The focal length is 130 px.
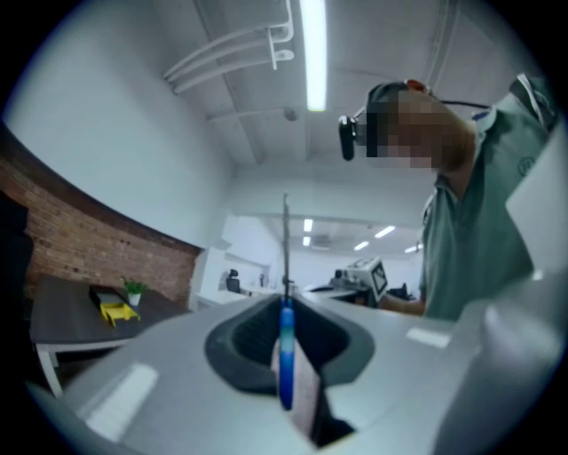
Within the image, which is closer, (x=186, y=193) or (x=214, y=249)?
(x=186, y=193)

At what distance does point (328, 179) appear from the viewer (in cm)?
204.2

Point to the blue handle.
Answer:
(285,355)

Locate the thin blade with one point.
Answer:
(285, 235)

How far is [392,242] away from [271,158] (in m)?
5.26

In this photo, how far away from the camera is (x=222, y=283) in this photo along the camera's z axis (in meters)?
2.26

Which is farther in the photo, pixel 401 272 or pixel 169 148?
pixel 401 272

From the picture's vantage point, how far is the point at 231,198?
7.020ft

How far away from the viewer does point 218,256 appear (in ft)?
6.49

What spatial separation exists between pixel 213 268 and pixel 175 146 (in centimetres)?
169.7

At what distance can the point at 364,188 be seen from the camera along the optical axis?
191.6cm

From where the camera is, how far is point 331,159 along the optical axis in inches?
85.97

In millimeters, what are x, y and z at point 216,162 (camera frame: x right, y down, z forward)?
(-1028, -1005, 1810)

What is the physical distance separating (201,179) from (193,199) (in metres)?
0.31

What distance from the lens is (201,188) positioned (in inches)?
63.14

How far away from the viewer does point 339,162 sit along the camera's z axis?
2.15 meters

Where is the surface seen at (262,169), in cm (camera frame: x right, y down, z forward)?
(-39.5, -105.4, 228.6)

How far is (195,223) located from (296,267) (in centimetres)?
486.3

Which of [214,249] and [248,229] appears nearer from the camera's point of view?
[214,249]
